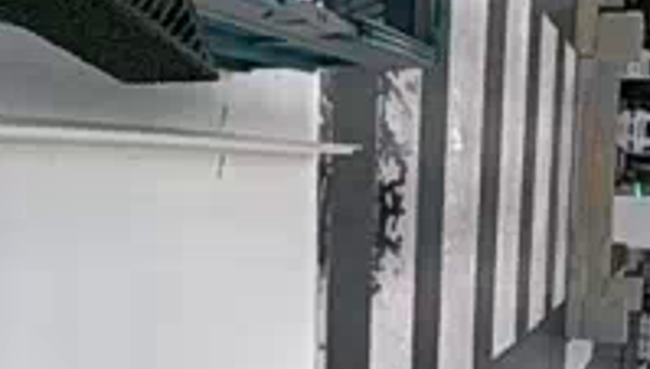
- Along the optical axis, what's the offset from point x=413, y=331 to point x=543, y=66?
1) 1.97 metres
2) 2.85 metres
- 1) 1.97 metres
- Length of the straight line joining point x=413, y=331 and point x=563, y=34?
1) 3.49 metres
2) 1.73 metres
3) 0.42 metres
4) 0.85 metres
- 1) 3.49 metres
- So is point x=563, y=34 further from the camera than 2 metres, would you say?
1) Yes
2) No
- 1) Yes
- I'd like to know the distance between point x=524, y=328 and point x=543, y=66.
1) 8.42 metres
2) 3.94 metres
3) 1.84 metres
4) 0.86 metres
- 3) 1.84 metres
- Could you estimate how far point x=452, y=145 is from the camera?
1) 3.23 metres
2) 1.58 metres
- 1) 3.23 metres
